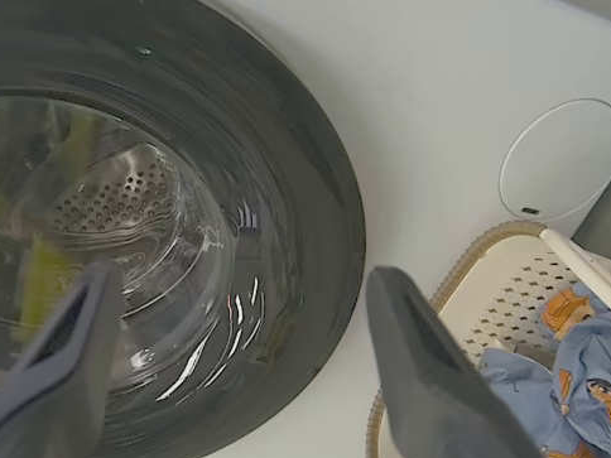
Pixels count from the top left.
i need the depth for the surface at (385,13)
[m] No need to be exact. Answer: 0.40 metres
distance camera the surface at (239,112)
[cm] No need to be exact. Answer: 37 centimetres
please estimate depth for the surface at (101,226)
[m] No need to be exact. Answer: 0.50 metres
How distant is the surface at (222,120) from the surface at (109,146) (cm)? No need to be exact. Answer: 12 centimetres
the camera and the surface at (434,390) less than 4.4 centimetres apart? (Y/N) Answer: N
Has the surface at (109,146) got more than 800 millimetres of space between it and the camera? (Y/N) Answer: N
